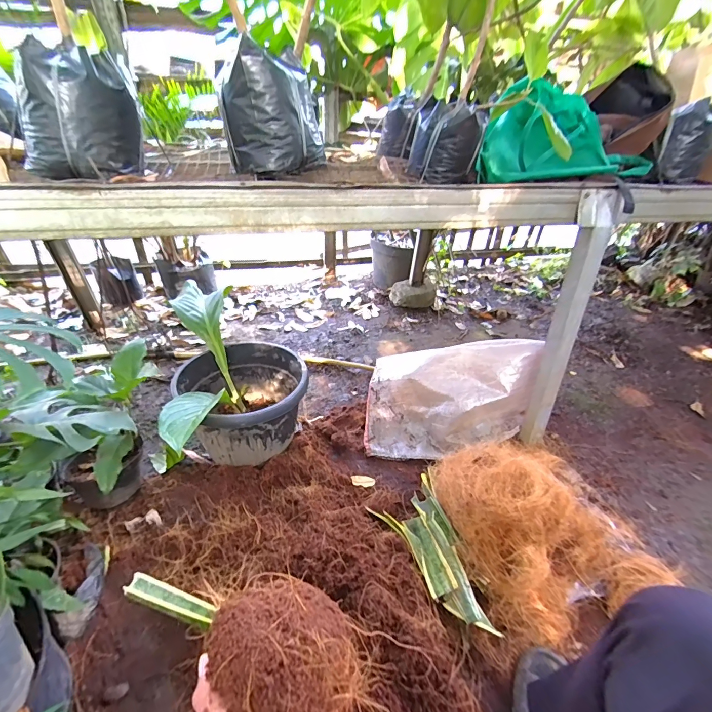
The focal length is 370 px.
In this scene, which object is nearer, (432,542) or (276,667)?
(276,667)

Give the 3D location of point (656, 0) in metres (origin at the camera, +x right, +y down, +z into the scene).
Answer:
(0.720, -0.851, 0.884)

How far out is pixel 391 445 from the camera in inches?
42.59

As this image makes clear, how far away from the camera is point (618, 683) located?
314 mm

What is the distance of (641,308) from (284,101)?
2.18 metres

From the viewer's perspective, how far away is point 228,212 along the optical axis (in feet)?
2.08

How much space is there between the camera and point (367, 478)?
0.98 metres

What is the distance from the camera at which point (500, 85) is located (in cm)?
163.1

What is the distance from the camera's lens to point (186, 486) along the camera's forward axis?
0.92 m

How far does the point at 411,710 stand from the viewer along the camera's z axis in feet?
1.88

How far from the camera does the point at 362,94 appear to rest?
164.3cm

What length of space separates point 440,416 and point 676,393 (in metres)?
1.02

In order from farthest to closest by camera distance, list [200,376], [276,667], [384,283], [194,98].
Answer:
[384,283]
[194,98]
[200,376]
[276,667]

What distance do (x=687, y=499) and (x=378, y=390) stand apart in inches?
34.18

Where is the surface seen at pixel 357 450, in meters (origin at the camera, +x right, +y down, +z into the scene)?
(0.004, 0.277, 1.078)

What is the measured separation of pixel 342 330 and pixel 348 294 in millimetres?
377

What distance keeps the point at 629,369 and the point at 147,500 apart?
175.4 centimetres

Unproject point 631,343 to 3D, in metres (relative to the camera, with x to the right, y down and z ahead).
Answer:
(1.269, -0.057, 1.698)

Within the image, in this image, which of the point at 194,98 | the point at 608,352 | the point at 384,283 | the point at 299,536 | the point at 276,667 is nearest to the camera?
the point at 276,667

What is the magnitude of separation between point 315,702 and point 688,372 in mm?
1862

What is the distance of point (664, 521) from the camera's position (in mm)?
919

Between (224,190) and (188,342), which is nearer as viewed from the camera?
(224,190)

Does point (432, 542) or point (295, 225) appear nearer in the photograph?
point (295, 225)
